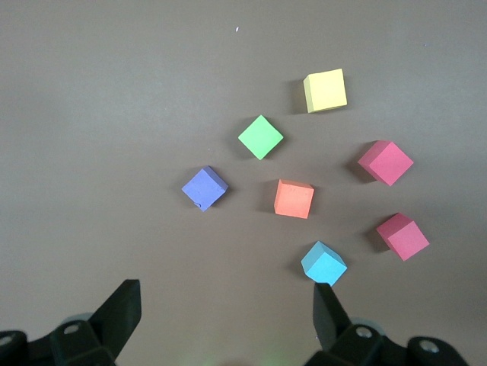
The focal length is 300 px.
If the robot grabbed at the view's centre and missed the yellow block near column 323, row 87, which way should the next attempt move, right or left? right
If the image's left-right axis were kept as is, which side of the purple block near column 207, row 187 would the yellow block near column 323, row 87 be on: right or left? right
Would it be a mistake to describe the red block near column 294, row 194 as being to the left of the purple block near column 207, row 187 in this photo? yes
